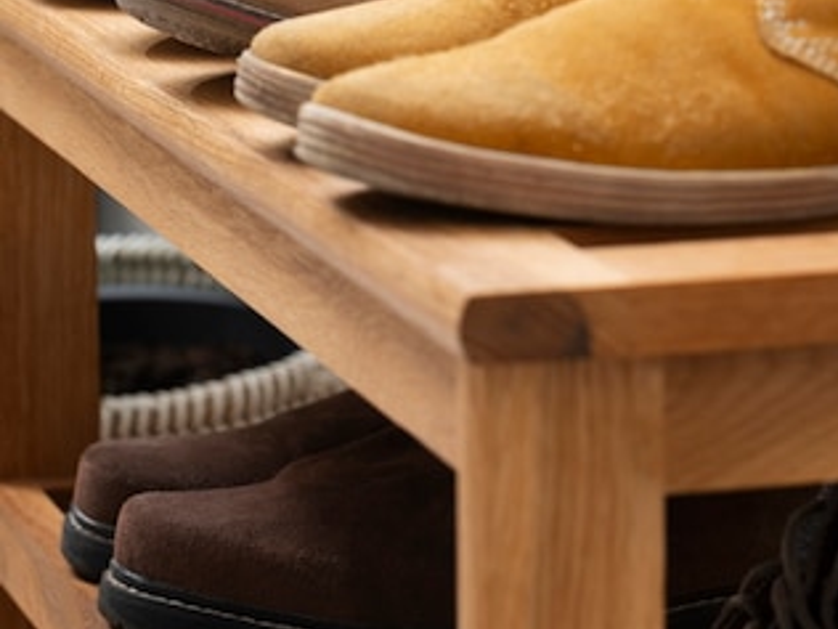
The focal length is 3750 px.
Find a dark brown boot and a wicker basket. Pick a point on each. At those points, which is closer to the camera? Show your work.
Dark brown boot: at (356, 561), depth ≈ 120.3 cm
Wicker basket: at (197, 410), depth ≈ 164.6 cm
Comparison: 120.3 < 164.6
Closer: dark brown boot
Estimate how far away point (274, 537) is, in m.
1.22
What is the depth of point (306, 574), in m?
1.20
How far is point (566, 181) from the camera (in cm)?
93.6
